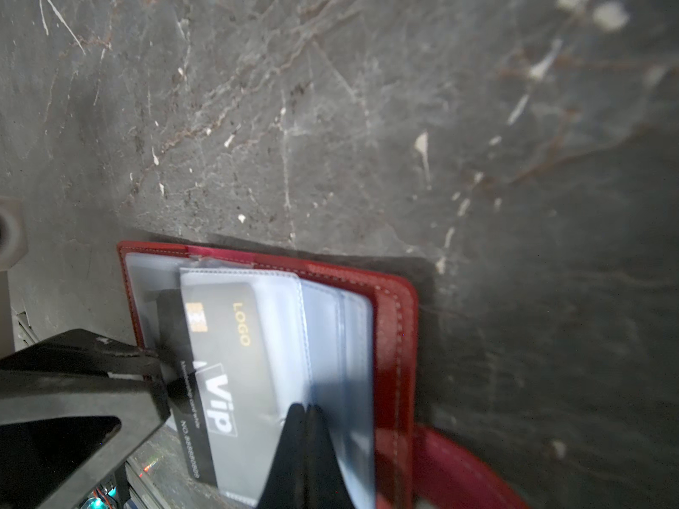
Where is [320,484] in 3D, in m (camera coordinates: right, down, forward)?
(-0.004, 0.046, 0.061)

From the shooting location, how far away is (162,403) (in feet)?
0.338

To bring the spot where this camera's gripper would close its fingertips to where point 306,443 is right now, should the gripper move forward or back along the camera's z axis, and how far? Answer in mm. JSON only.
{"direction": "back", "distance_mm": 20}

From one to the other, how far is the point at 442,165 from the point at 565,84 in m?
0.023

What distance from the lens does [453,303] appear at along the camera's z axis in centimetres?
7.2

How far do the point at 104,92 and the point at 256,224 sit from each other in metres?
0.121

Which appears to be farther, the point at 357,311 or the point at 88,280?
the point at 88,280

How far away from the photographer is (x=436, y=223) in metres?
0.071

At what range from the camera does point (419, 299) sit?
0.076m

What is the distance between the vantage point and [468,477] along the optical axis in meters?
0.077

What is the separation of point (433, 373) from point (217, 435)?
94mm

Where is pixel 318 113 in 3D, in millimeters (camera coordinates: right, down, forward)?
(-6, -37, 79)

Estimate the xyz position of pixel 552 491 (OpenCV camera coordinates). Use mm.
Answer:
(47, 50, 70)

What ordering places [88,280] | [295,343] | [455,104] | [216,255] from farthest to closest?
[88,280], [216,255], [295,343], [455,104]

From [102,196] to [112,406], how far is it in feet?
0.414

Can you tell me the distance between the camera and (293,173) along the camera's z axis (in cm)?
8.7

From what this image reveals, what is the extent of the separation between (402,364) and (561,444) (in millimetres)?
35

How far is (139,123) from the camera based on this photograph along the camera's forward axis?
125 mm

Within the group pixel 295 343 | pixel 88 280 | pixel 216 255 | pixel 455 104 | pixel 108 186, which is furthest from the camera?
pixel 88 280

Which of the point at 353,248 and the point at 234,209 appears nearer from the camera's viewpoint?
the point at 353,248

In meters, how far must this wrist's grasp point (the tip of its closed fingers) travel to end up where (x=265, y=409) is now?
0.017

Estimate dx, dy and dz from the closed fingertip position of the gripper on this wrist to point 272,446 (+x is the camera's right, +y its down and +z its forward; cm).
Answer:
(-1.3, 1.6, 1.0)

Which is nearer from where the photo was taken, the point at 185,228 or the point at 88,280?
the point at 185,228

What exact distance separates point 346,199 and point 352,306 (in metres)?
0.028

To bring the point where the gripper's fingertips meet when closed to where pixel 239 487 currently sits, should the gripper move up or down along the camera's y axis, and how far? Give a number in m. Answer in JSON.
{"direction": "down", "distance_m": 0.042}

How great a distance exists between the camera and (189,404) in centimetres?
11.9

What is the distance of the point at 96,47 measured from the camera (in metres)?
0.131
